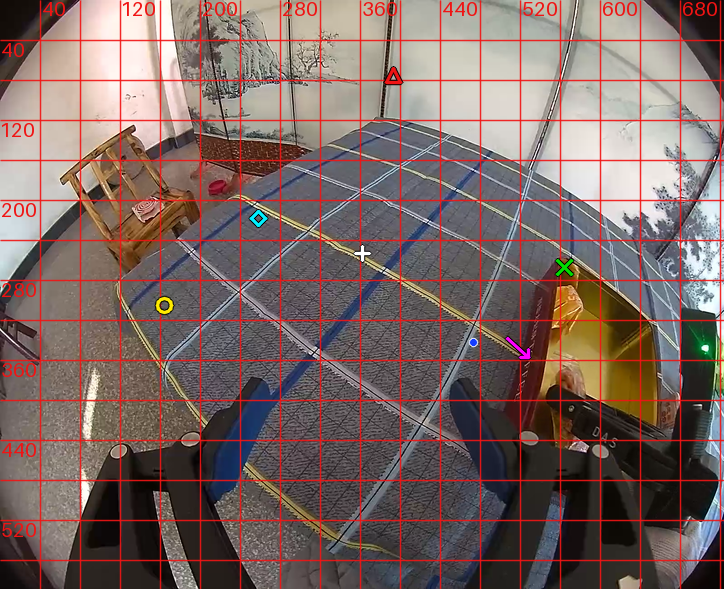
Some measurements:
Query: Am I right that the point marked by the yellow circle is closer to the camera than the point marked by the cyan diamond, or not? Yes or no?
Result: yes
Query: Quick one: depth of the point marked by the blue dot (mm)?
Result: approx. 239 mm
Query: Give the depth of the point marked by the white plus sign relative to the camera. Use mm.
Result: approx. 295 mm
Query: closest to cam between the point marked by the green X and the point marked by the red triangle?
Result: the point marked by the green X
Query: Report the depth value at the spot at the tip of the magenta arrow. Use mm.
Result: approx. 209 mm
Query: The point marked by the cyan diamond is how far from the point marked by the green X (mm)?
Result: approx. 373 mm
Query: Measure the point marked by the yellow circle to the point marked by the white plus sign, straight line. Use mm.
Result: approx. 223 mm
